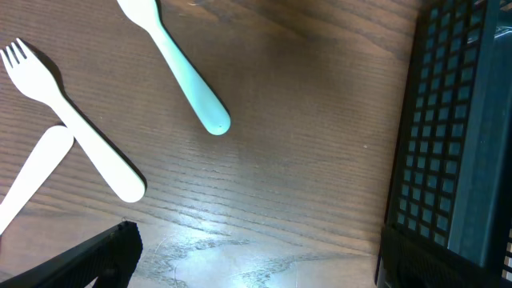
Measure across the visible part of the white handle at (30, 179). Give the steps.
Physical size ≈ 1.9 cm
Edge pixels: (20, 170), (39, 186)
Apparent size = √((39 - 20)² + (186 - 170)²) = 25 px
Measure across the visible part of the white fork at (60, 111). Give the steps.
Physical size ≈ 15.8 cm
Edge pixels: (6, 48), (137, 200)
Apparent size = √((137 - 6)² + (200 - 48)²) = 201 px
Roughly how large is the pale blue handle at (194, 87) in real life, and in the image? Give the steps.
Physical size ≈ 10.1 cm
Edge pixels: (156, 30), (224, 132)
Apparent size = √((224 - 156)² + (132 - 30)²) = 123 px
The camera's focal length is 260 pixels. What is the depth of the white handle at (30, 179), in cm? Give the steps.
Depth = focal length · physical size / apparent size = 260 · 1.9 / 25 = 19.8 cm
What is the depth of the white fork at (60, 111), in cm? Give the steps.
Depth = focal length · physical size / apparent size = 260 · 15.8 / 201 = 20.4 cm
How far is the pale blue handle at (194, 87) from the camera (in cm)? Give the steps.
Depth = focal length · physical size / apparent size = 260 · 10.1 / 123 = 21.3 cm
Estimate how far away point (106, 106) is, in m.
0.215
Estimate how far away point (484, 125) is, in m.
0.235
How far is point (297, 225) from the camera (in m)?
0.232
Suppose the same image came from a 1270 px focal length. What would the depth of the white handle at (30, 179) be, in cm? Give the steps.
Depth = focal length · physical size / apparent size = 1270 · 1.9 / 25 = 96.5 cm
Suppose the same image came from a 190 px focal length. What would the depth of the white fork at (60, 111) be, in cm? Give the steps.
Depth = focal length · physical size / apparent size = 190 · 15.8 / 201 = 14.9 cm
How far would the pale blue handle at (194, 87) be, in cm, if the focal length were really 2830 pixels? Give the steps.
Depth = focal length · physical size / apparent size = 2830 · 10.1 / 123 = 232.4 cm
